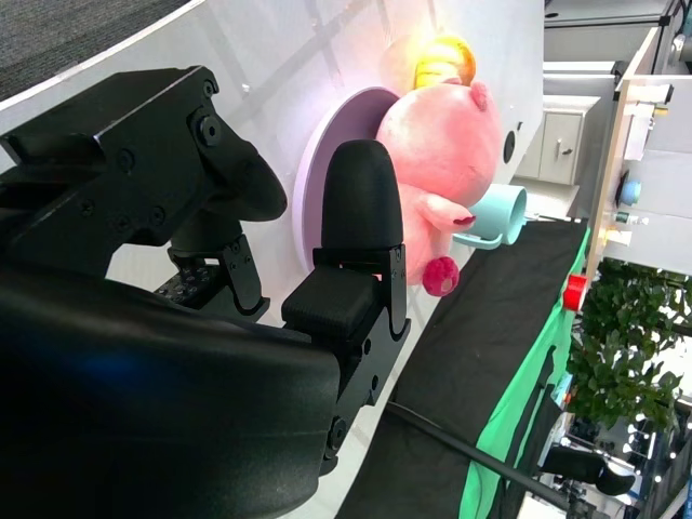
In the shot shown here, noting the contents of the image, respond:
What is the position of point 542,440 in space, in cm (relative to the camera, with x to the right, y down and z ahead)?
(55.3, 51.0, 121.0)

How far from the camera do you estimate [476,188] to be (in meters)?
0.356

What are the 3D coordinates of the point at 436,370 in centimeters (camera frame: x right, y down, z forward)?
(19.5, 24.1, 95.5)

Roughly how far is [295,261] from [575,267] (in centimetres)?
95.0

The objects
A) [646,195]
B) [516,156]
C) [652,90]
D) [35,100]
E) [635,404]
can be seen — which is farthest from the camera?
[635,404]

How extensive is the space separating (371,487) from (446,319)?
1.371ft

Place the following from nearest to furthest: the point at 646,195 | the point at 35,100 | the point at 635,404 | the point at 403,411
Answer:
the point at 35,100 → the point at 403,411 → the point at 646,195 → the point at 635,404

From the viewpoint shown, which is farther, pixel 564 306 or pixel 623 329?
pixel 623 329

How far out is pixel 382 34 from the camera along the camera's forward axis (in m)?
0.399

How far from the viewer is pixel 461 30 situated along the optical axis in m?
0.525

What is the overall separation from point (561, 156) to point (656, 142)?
42.4 centimetres

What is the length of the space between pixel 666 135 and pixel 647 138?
7.3 cm

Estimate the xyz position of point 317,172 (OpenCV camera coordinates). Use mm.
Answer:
(-26, -75, 355)

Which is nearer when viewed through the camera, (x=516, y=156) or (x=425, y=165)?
(x=425, y=165)

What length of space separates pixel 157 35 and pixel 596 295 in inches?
151.71

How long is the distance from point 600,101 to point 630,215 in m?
0.662

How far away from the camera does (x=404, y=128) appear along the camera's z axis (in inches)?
13.70

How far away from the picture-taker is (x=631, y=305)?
11.278 ft

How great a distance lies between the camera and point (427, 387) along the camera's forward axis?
3.125ft

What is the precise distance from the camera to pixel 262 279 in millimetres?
341

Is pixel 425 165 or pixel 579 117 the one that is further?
pixel 579 117

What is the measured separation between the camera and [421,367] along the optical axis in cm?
97.3

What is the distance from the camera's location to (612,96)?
1.621 meters
